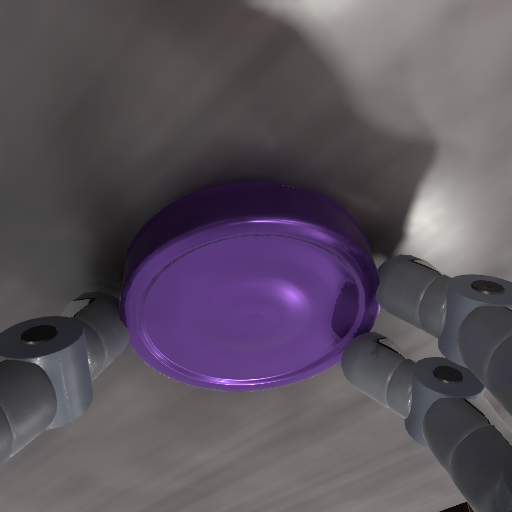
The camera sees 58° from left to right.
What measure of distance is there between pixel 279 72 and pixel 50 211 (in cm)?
6.4

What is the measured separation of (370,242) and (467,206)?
0.086ft

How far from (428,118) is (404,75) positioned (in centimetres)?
1.2

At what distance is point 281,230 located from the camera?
0.103 metres

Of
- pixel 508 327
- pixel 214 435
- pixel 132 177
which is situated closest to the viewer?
pixel 508 327

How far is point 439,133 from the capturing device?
4.20 inches

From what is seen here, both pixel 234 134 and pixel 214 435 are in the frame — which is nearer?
pixel 234 134

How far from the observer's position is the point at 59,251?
123 millimetres

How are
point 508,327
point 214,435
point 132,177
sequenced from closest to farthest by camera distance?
point 508,327 < point 132,177 < point 214,435

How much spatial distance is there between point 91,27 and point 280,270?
65mm

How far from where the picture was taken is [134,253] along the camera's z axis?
0.113m

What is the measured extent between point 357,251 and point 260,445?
0.124 m

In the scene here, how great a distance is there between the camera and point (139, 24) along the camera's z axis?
0.088m

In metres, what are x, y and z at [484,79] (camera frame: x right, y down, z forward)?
(0.049, -0.038, 0.099)

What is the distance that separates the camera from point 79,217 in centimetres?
11.6

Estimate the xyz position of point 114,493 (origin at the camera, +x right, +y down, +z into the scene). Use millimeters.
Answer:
(-68, 113, 221)

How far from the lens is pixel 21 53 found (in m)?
0.090

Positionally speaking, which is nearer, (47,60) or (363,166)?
(47,60)

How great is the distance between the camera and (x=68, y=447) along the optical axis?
0.190 m

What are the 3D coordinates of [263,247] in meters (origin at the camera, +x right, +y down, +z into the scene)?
(0.002, -0.002, 0.107)

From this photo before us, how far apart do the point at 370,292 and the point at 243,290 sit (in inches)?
1.29

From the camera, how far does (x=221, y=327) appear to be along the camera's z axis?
12.4 cm
